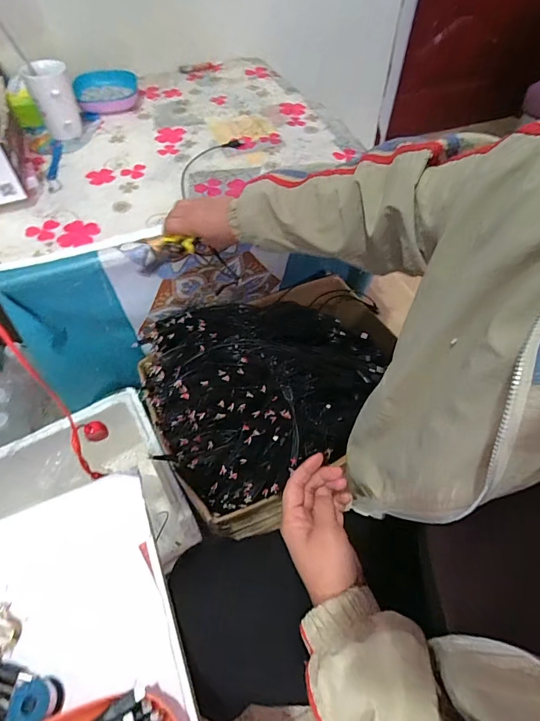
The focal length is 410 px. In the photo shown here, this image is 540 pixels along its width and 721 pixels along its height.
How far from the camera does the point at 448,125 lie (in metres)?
1.906

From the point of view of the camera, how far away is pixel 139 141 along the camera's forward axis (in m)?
0.762

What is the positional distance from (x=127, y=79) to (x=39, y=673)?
1.010 meters

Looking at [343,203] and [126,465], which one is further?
[126,465]

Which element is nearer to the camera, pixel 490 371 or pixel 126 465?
pixel 490 371

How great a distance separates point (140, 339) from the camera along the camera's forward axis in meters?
0.775

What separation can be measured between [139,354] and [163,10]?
2.622 ft

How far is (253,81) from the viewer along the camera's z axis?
0.915 m

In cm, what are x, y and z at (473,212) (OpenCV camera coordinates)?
(14.6, -10.8, 28.9)

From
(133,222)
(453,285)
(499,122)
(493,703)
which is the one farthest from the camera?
(499,122)

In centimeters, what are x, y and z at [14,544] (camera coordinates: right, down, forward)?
(-24.7, 17.5, 41.0)

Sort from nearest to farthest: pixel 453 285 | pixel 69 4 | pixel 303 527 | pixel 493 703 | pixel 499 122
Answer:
pixel 493 703 → pixel 453 285 → pixel 303 527 → pixel 69 4 → pixel 499 122

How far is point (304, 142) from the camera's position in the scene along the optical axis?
76.9 centimetres

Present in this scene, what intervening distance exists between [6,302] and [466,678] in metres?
0.651

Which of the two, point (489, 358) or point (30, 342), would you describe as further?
point (30, 342)

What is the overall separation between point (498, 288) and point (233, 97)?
2.738 feet

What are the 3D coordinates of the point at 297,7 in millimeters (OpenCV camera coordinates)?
(73, -937, 1016)

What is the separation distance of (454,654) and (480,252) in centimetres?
25.5

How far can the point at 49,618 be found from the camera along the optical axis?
0.379 metres

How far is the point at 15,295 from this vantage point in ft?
1.917

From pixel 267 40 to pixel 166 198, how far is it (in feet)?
2.805

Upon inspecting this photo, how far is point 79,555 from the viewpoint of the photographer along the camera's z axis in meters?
0.406

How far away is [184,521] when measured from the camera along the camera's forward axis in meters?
0.699
